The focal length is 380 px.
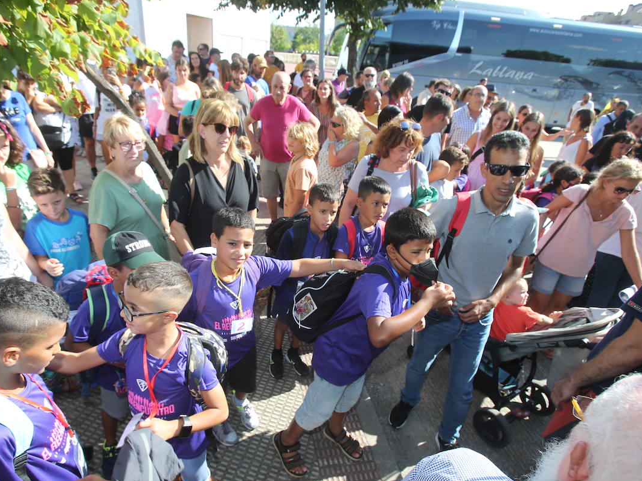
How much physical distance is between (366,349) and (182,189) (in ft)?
5.63

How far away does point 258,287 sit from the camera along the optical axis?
2543 millimetres

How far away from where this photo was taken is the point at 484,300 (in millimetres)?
2490

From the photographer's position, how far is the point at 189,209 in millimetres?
2803

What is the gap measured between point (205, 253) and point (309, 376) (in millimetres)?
1553

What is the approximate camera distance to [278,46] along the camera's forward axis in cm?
6659

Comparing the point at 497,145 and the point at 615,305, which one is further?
the point at 615,305

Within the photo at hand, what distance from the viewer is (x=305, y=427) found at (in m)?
2.36

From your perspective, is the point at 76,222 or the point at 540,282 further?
the point at 540,282

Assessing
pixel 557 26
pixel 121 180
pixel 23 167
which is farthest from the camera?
pixel 557 26

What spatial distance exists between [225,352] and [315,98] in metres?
6.37

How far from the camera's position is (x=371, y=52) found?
49.5ft

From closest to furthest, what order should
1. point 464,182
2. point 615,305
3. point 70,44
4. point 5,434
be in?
point 5,434
point 70,44
point 615,305
point 464,182

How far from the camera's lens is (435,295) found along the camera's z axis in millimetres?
2018

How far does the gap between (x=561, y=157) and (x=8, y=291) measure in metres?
7.76

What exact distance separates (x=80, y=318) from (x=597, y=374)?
2611 millimetres

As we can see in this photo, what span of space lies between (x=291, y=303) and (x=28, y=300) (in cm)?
179

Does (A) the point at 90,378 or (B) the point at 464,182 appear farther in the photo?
(B) the point at 464,182

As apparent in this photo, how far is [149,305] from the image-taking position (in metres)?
1.58

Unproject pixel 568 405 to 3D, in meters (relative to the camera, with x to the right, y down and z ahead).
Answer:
(1.26, 0.85, 2.03)

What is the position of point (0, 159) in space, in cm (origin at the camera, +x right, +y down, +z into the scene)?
(-253, -64, 283)

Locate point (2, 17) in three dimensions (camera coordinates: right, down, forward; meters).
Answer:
(-1.69, -1.18, 1.93)

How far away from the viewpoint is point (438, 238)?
2608 mm
